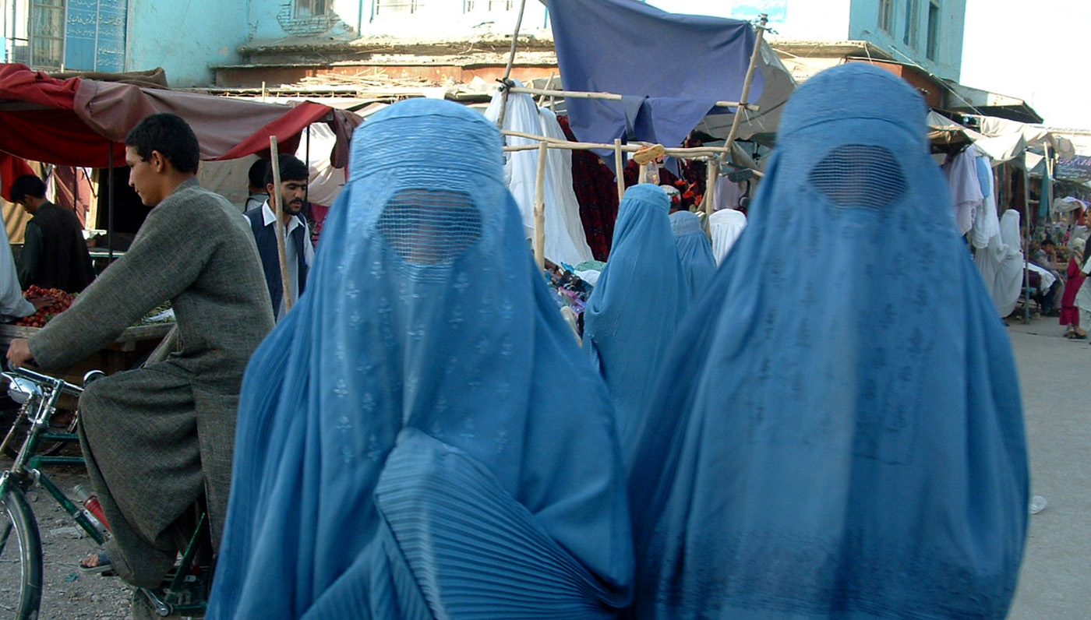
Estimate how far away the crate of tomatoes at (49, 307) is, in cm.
562.5
